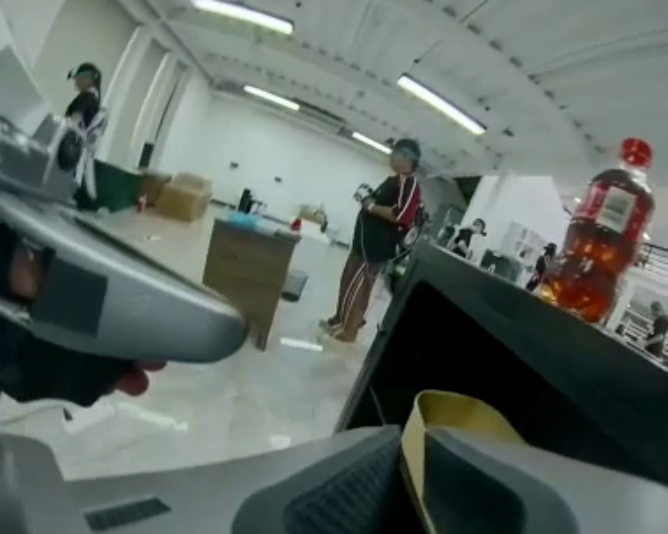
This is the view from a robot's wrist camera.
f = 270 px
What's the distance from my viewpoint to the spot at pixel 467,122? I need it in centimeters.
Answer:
259
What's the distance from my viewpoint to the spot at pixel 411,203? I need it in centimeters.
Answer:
179
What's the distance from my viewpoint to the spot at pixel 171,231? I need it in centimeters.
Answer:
360
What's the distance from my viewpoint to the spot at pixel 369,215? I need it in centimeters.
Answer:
191
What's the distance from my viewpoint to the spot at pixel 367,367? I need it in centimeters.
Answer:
30
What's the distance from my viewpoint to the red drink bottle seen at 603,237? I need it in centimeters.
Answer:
13
